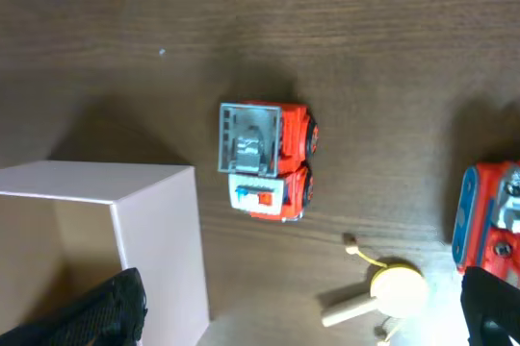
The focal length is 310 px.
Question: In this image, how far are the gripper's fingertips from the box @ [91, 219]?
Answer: Around 342 mm, I'd say.

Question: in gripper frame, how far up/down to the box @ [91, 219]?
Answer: You'd move 122 mm down.

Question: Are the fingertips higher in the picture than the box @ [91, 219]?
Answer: No.

